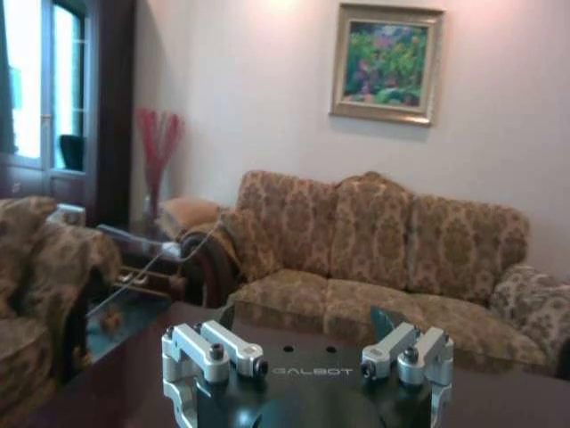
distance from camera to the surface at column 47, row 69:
8 ft
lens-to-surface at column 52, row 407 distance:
2 ft
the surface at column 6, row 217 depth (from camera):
4 ft
